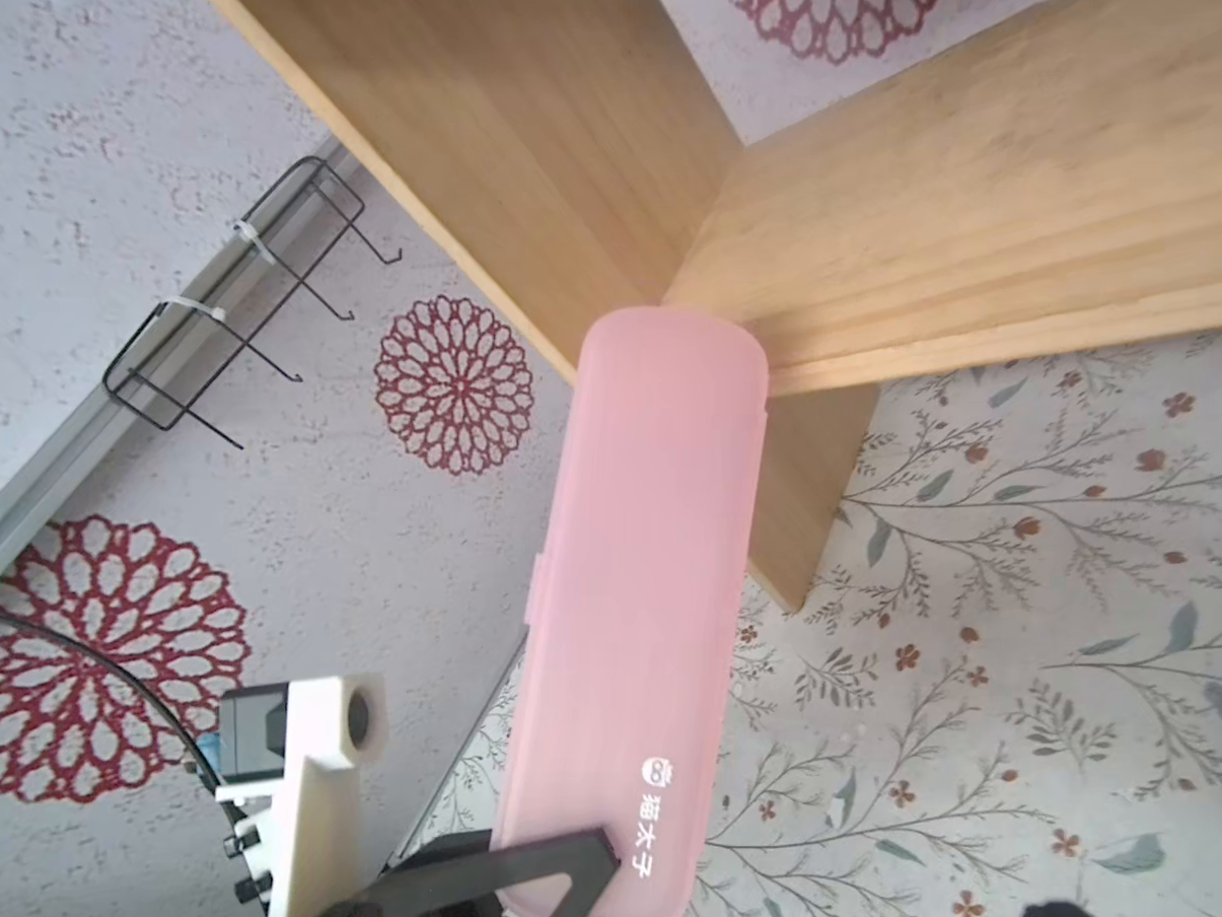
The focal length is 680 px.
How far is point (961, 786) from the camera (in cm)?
36.5
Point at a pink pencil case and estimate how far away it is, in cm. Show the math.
Pixel: (639, 566)
Edges: (527, 607), (733, 638)
Apparent size = √((733 - 527)² + (638 - 607)²) = 208 px
Physical size ≈ 8.2 cm
Distance from the camera = focal length × physical size / apparent size = 680 × 8.2 / 208 = 26.8 cm
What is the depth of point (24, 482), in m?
0.475
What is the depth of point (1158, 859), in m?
0.298
